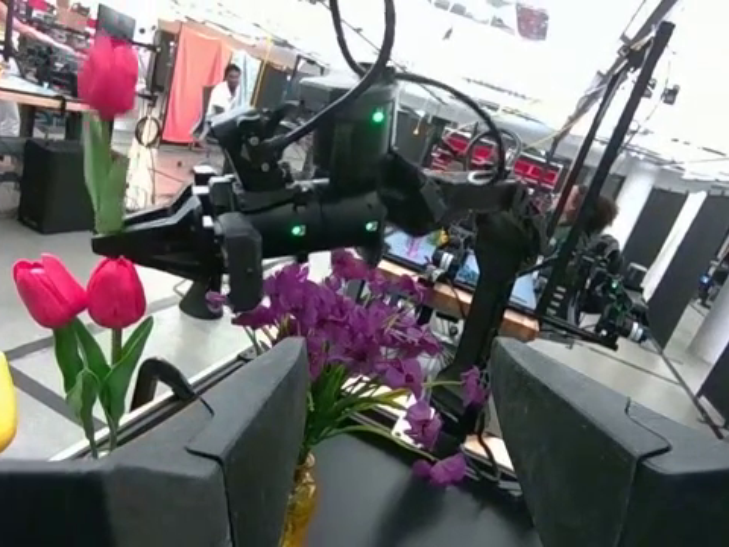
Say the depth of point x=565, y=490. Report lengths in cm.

7.5

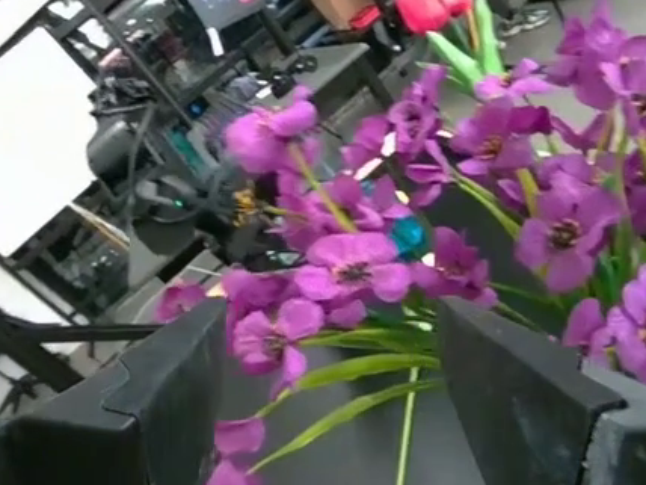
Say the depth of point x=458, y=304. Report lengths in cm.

10.0

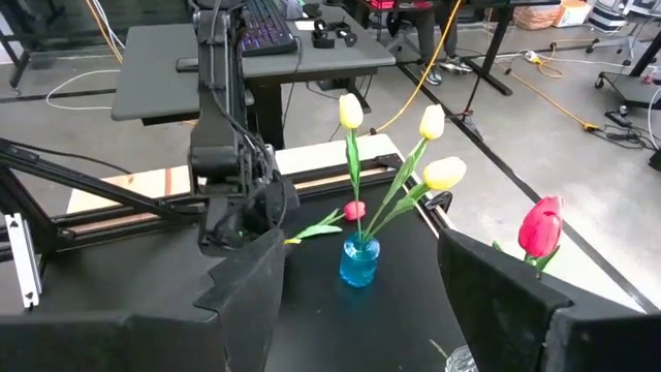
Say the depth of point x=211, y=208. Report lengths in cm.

44.6

